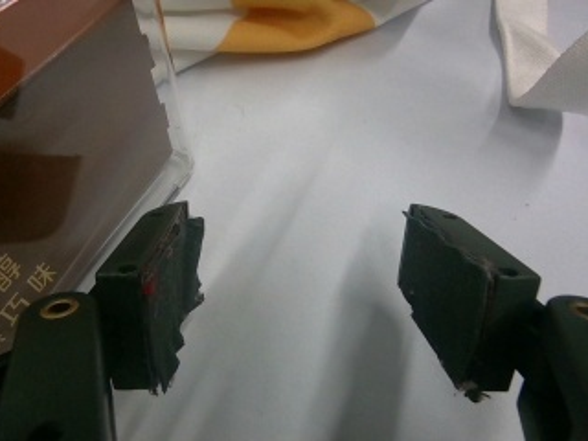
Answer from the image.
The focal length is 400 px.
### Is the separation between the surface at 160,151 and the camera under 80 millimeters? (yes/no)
No

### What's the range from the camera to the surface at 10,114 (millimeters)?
The depth is 70 millimeters.

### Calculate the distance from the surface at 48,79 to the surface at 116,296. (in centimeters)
~4.7 centimeters

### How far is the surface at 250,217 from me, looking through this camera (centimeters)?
Close to 13.0 centimeters.

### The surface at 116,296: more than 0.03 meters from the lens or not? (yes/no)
Yes

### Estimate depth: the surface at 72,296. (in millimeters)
I'd say 61 millimeters.

